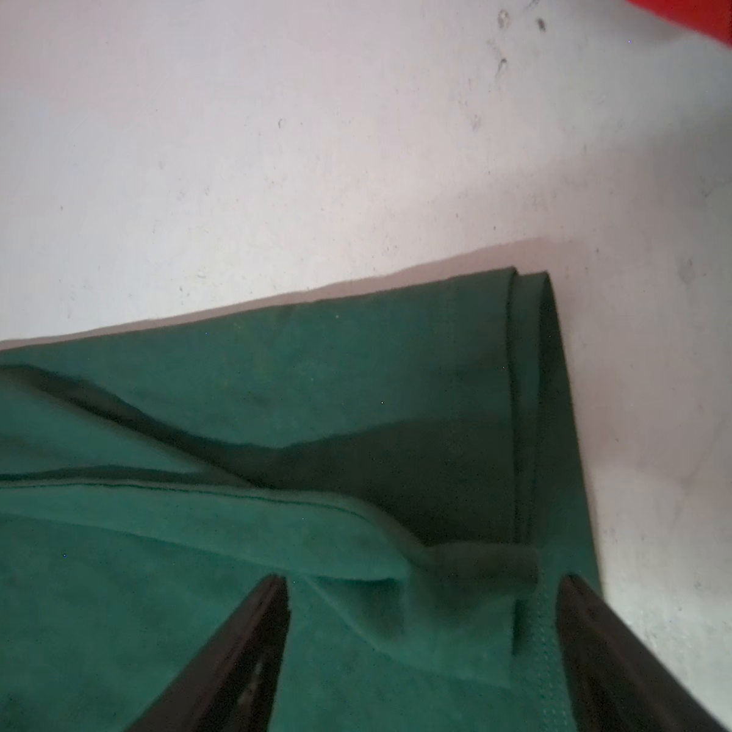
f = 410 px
I need the distance between the fingertips and the green cloth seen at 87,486. A rough figure will do.
roughly 177 millimetres
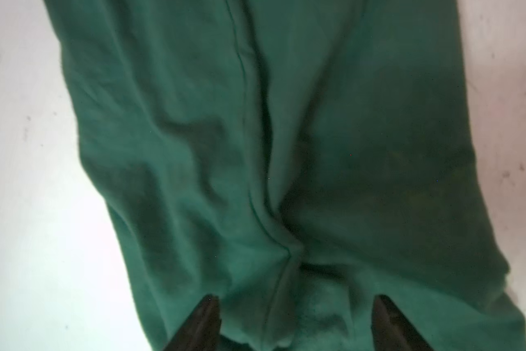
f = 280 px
I need the distance between the fingertips and the green cloth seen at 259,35. A rough figure will do.
roughly 111 millimetres
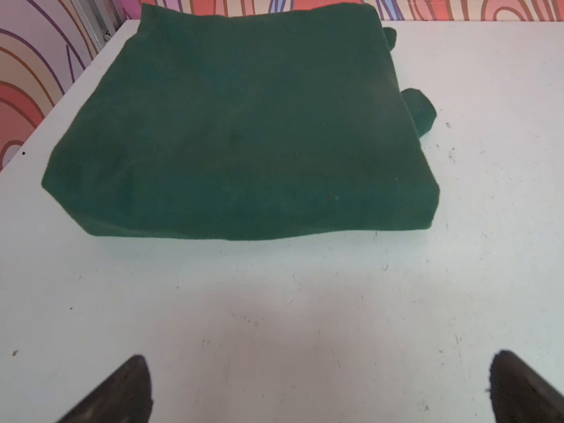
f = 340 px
I need the distance between the fingertips and the green cloth seen at 240,131. A rough figure will do.
roughly 155 millimetres
